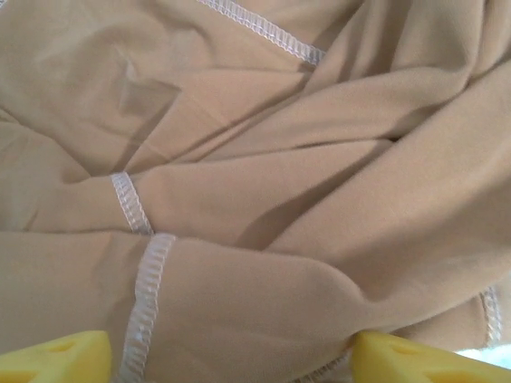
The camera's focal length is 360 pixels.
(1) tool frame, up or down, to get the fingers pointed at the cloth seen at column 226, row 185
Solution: up
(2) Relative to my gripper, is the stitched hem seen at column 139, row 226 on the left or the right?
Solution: left
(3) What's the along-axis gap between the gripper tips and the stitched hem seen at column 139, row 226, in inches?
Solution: 2.0 in
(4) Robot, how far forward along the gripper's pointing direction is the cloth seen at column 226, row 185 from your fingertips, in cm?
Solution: 4.7 cm
